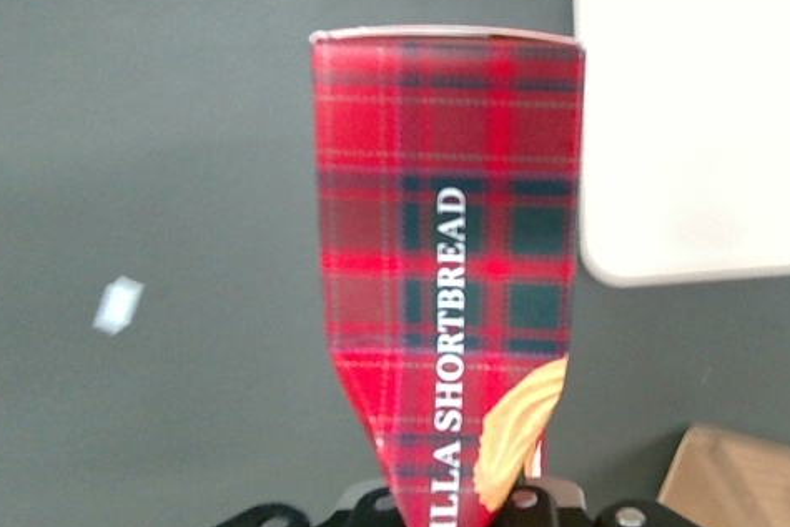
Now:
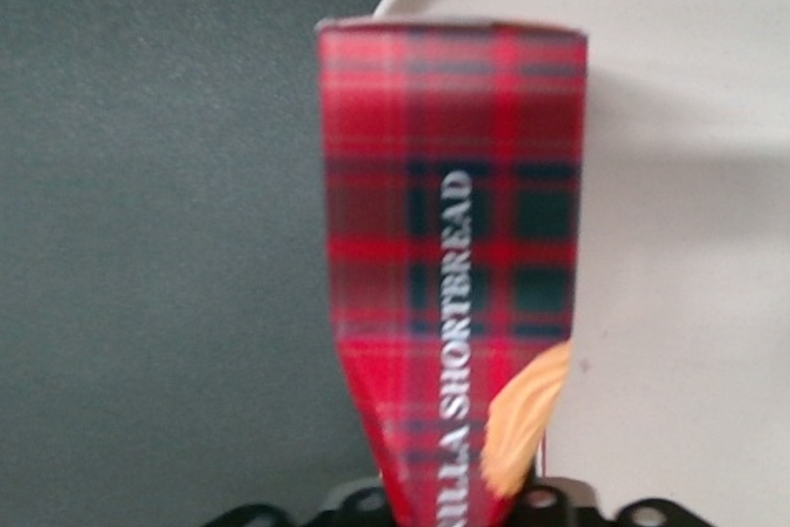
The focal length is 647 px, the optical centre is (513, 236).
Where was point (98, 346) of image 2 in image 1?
hidden
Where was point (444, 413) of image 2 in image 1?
moved
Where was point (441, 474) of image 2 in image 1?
moved
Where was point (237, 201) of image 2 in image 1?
[509, 16]
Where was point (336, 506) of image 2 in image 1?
on the gripper
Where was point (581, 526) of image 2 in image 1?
on the gripper
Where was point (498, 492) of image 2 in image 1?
moved
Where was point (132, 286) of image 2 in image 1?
hidden
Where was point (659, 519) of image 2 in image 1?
on the gripper
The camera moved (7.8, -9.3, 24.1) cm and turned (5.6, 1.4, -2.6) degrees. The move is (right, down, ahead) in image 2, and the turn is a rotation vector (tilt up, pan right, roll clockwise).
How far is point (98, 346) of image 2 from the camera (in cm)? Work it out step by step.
Same point in image 1: hidden, so can't triangulate
Depth ≈ 20.5 cm
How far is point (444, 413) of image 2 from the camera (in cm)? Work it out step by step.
Same point in image 1: it moved, so can't triangulate
Depth ≈ 10.7 cm
